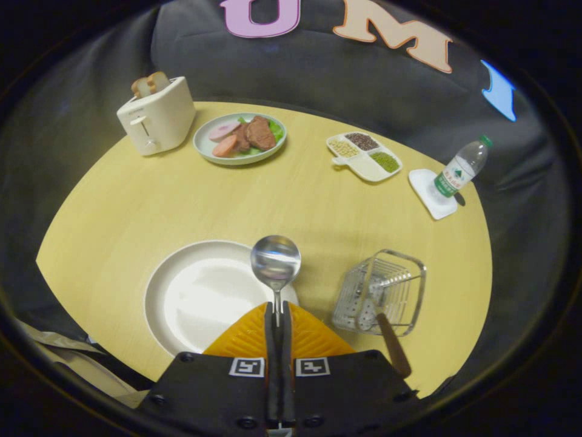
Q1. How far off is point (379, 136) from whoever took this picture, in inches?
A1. Point (379, 136) sits about 19.0 in away.

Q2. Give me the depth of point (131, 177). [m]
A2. Depth: 0.340 m.

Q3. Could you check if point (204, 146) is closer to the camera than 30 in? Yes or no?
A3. Yes.

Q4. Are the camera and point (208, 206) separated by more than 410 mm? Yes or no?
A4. No.

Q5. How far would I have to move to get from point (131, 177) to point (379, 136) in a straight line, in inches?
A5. I'd say 25.7 in.

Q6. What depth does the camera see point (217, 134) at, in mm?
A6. 394 mm, roughly.

